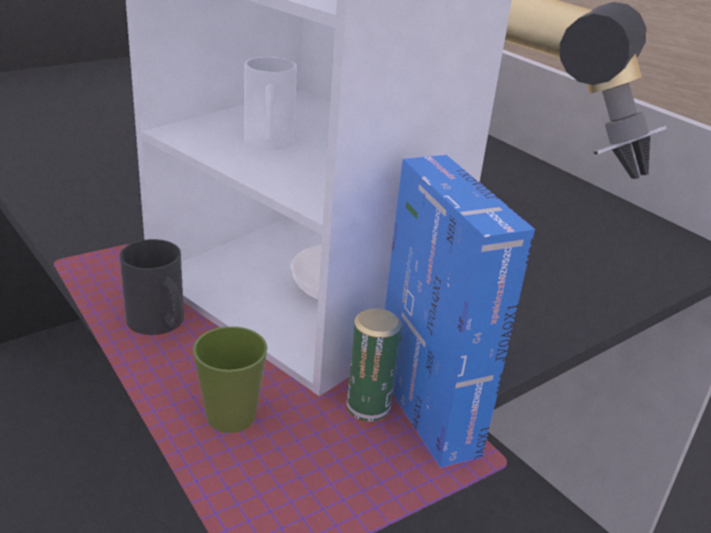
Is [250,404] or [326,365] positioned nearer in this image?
[250,404]

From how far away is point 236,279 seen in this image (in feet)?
3.71

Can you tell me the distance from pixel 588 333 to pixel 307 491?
1.666 ft

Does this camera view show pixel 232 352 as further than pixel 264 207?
No

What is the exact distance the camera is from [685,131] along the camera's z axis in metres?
1.37

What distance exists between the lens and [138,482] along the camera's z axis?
1.80 metres

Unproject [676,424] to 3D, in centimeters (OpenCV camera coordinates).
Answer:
(65.5, 32.1, 155.2)

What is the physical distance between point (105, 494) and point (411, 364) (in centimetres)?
116.4

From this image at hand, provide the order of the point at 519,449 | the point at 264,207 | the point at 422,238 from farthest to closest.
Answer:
the point at 519,449 → the point at 264,207 → the point at 422,238

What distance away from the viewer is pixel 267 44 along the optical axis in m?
1.11

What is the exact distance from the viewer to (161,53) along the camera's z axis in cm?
98.3

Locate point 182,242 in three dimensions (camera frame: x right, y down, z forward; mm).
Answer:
(-260, -37, 1145)

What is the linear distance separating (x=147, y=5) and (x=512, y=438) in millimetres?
1447

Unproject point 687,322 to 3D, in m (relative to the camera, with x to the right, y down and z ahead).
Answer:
(0.640, 0.107, 1.469)

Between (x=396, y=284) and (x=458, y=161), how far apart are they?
0.19 m

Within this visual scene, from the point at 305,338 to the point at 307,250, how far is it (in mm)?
173

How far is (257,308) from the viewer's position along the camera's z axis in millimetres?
1071

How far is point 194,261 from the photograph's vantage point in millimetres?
1164

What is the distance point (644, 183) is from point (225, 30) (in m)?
0.86

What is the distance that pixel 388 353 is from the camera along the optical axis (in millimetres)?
856

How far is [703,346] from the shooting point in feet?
4.78

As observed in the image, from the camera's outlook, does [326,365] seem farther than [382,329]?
Yes

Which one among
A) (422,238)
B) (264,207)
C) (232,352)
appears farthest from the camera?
(264,207)
